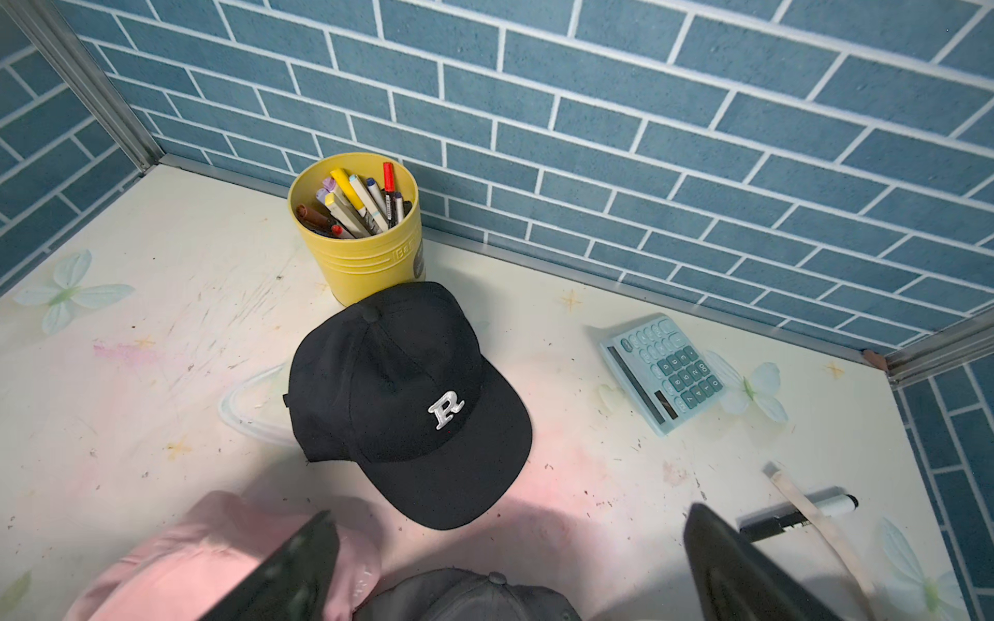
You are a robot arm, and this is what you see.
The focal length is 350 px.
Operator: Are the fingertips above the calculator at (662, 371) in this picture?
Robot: No.
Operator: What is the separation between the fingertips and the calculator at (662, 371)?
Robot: 40 centimeters from the fingertips.
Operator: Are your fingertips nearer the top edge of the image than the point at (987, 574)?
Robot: Yes.
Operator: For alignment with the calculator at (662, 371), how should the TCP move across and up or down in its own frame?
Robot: Move 20 centimeters to the right and 16 centimeters down.
